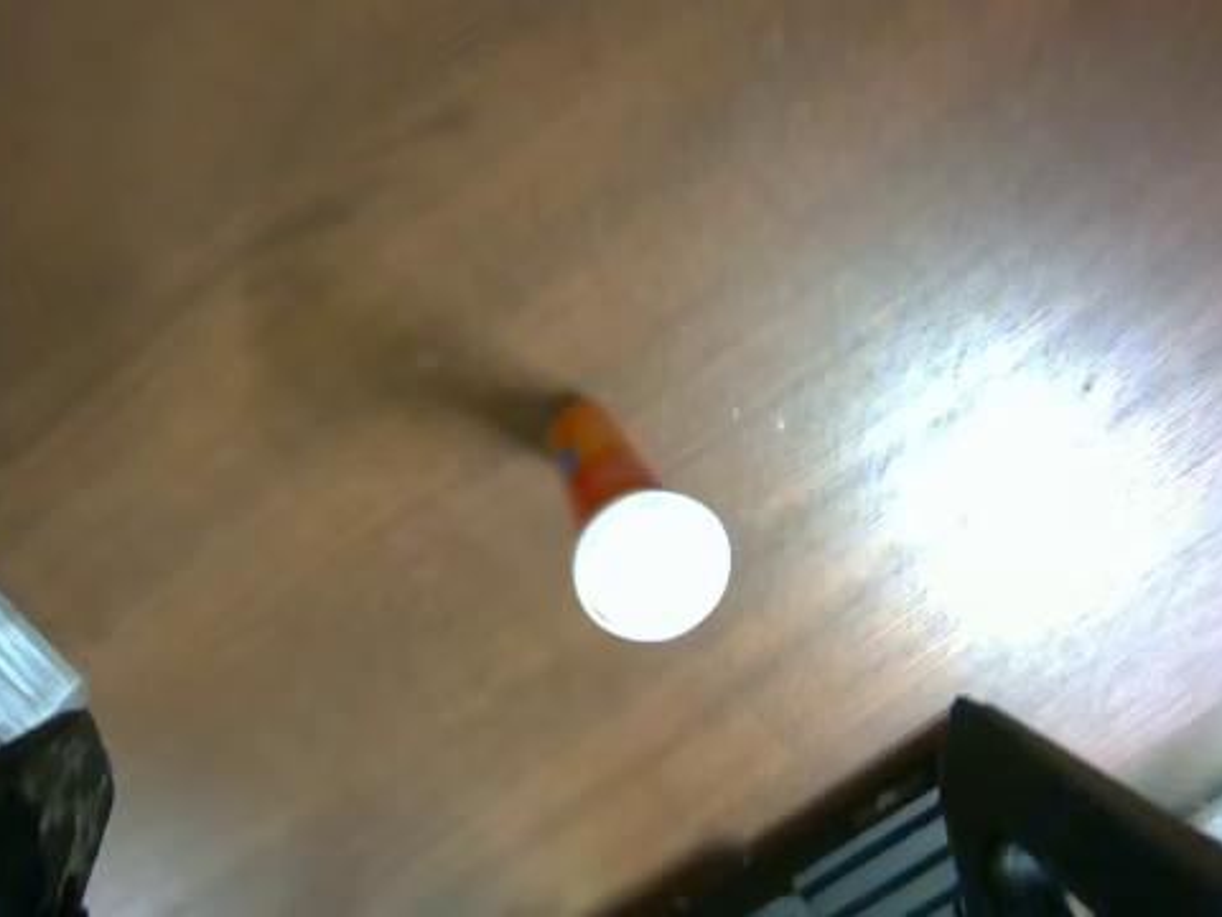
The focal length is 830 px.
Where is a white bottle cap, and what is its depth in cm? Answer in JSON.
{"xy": [655, 543], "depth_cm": 18.2}
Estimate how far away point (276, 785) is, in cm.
35.3
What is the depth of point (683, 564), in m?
0.182
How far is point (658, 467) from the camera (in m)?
0.320
